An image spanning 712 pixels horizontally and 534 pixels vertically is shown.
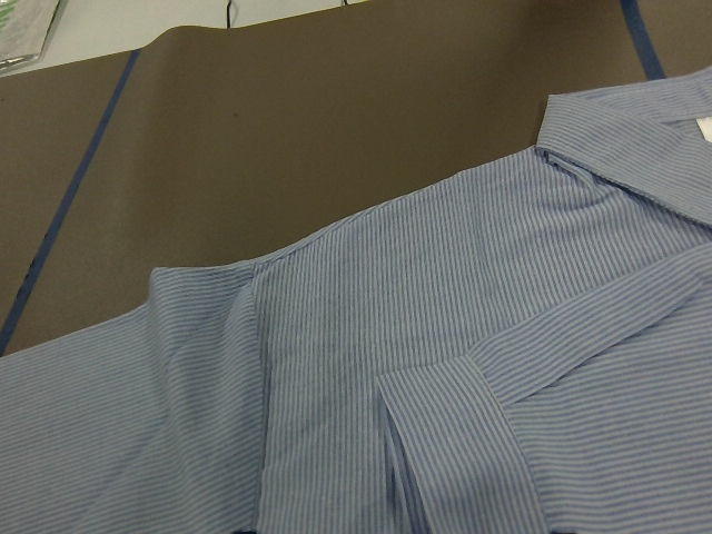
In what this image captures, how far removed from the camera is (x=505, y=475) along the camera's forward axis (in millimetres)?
201

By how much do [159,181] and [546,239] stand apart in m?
0.256

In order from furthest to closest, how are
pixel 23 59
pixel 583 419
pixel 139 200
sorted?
pixel 23 59
pixel 139 200
pixel 583 419

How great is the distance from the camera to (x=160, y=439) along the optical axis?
24.8 cm

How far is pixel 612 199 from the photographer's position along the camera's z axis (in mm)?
259

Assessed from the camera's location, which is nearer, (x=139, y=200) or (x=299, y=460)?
(x=299, y=460)

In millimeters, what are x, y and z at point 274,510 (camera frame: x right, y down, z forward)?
(-35, 103, 216)

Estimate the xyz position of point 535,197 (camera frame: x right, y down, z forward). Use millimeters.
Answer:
(95, -36, 273)

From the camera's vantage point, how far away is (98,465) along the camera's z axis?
0.247 metres

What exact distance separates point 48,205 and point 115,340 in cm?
14.9

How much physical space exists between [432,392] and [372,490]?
0.158 ft

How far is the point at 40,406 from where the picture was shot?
275 mm

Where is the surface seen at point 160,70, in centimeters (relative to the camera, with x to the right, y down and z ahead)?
(-16.3, -16.1, 42.6)

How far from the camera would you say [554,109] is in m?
0.296

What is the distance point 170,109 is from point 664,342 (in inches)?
14.27

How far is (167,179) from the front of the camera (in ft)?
1.168

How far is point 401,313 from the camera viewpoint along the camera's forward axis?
25.4 centimetres

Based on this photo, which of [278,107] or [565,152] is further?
[278,107]

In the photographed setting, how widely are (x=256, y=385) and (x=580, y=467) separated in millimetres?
146

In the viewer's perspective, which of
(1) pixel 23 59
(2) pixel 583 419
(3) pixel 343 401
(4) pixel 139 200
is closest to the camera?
(2) pixel 583 419

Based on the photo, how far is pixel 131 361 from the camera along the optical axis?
0.279m

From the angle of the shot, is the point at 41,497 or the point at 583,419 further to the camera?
the point at 41,497

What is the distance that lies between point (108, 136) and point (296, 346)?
0.259 m
